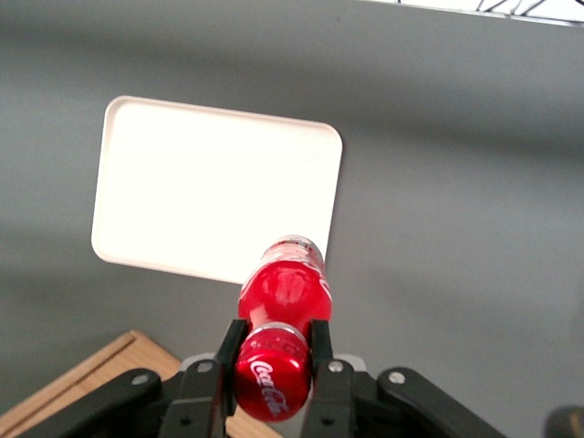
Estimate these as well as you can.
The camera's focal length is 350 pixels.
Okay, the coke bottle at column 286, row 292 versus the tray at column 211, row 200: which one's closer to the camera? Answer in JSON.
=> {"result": "coke bottle"}
